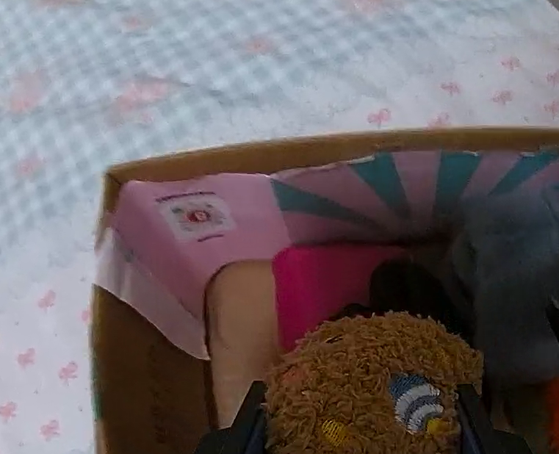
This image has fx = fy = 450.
I want to know how far the brown plush toy at 364,417 is from the spot at 254,266.
=> ~14.6 centimeters
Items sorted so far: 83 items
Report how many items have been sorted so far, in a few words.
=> 83 items
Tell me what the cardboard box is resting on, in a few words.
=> A patterned cloth
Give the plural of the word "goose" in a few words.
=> Geese
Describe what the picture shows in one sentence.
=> An open cardboard box with a pink and teal lining sits on patterned fabric, holding several soft-looking items, with a fuzzy brown object at the front.
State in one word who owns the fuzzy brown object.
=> Unknown
